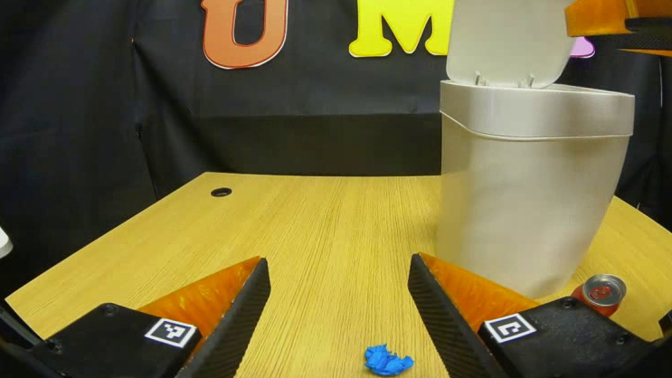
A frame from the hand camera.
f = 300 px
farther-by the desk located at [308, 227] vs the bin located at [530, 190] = 28.7 cm.
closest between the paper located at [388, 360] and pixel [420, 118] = The paper located at [388, 360].
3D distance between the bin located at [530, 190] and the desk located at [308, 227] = 36.8 cm.
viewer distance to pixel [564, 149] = 19.0 cm.
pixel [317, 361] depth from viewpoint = 25.3 cm.
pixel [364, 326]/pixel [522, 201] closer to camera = Pixel [522, 201].
